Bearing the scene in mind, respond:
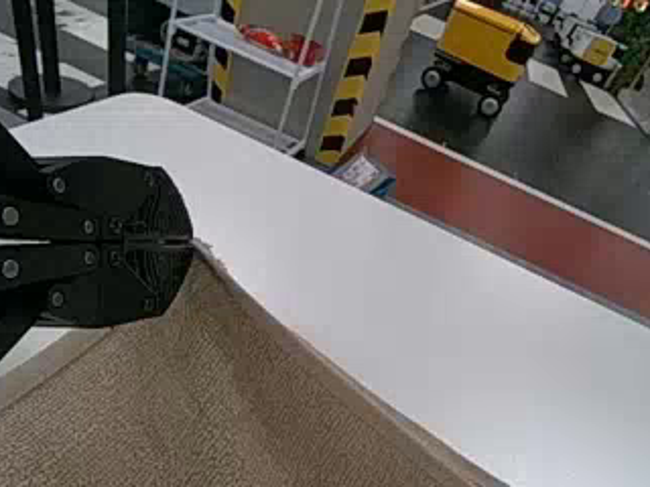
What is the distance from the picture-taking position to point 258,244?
0.341 meters

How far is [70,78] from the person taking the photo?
80.51 inches

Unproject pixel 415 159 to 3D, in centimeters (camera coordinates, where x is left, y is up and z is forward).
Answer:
(-54.0, 50.3, 260.4)

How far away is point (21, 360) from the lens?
0.226m

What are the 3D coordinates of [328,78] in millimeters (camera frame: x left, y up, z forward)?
(-15, 729, 1929)

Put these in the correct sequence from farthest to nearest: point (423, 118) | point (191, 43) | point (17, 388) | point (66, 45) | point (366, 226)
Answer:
point (423, 118) > point (66, 45) > point (191, 43) > point (366, 226) > point (17, 388)

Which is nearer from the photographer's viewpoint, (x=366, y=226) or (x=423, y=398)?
(x=423, y=398)

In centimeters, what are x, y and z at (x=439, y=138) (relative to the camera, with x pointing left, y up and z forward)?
(-78.9, 71.9, 299.1)

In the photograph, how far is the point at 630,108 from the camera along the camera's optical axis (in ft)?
20.229

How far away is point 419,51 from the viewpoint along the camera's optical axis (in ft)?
16.322

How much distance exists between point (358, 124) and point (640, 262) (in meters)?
1.785

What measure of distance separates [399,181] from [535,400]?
206.3 centimetres

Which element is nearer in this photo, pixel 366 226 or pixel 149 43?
pixel 366 226

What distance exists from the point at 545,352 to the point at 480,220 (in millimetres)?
2010

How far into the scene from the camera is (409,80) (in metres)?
3.929

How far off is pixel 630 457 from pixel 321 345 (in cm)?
21.9

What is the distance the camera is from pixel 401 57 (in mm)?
4525

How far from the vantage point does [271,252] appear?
33.7cm

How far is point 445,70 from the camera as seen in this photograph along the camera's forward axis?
3.680 meters

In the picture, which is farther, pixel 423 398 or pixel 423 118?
pixel 423 118

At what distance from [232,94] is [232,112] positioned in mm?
88

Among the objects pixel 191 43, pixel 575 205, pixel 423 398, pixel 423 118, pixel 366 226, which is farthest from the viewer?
pixel 423 118

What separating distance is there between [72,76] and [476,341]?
8.056 feet
